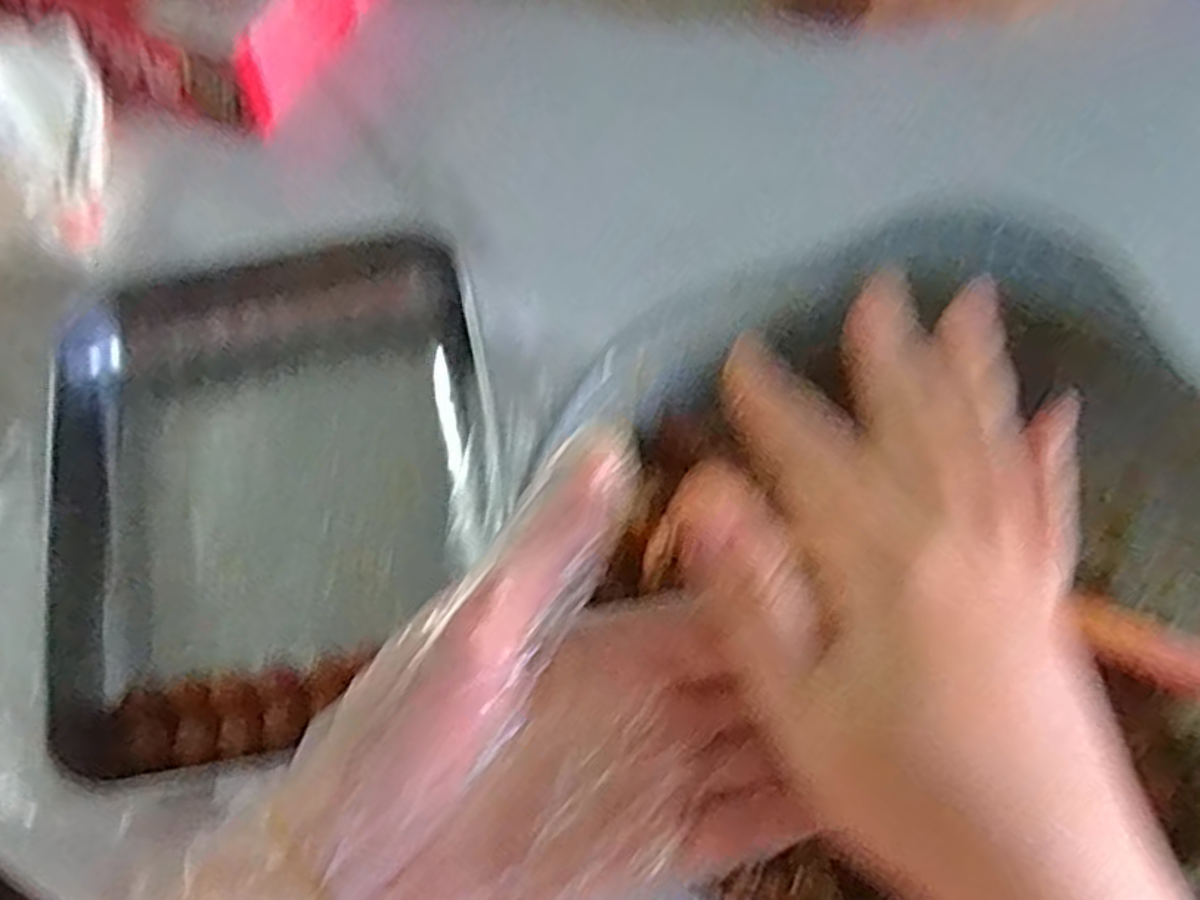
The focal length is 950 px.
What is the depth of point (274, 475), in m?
0.414
